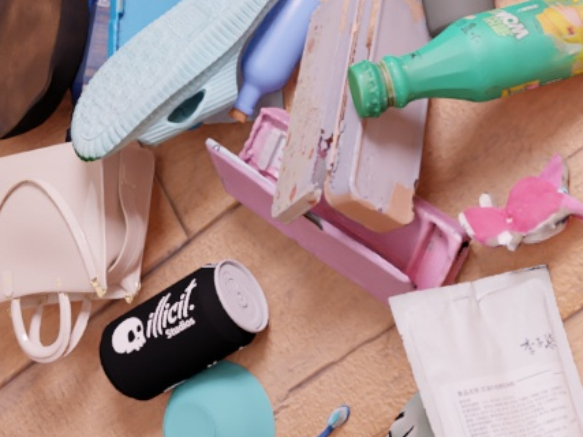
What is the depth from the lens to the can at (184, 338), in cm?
113.1
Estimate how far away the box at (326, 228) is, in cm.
106.0
